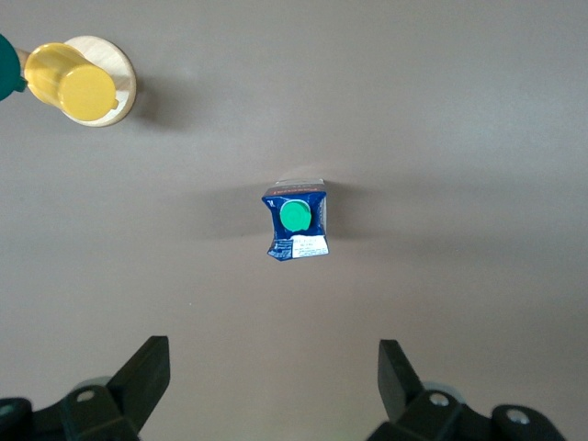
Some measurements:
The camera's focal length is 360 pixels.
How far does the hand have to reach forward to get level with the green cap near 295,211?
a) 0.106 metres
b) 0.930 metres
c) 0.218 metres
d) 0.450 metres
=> c
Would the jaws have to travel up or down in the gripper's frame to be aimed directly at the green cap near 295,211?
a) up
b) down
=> a
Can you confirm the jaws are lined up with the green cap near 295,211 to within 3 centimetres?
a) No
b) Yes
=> a
